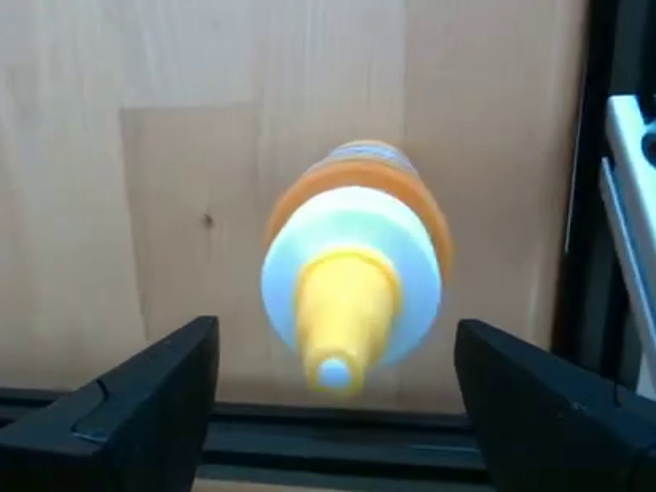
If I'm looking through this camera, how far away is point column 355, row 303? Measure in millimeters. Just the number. 68
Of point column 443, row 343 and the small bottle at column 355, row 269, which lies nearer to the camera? small bottle at column 355, row 269
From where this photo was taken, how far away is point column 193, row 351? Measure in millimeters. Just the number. 85
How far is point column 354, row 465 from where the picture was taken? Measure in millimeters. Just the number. 174
